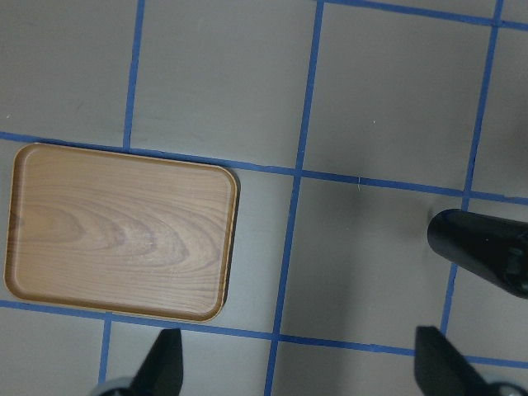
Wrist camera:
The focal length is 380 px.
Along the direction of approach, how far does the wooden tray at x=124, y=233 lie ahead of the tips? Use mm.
377 millimeters
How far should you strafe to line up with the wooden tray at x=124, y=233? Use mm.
213 millimeters left
